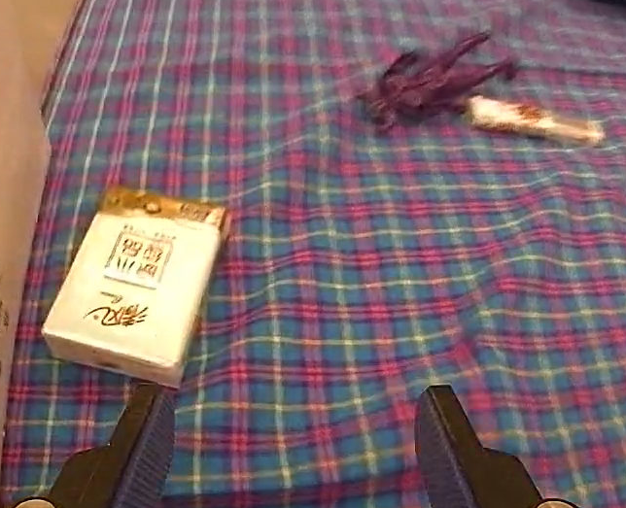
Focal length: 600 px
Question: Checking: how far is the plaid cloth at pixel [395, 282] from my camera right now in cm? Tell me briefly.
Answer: Its depth is about 25.9 cm.

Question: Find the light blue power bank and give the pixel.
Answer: I can't answer that: there isn't a light blue power bank in the photo.

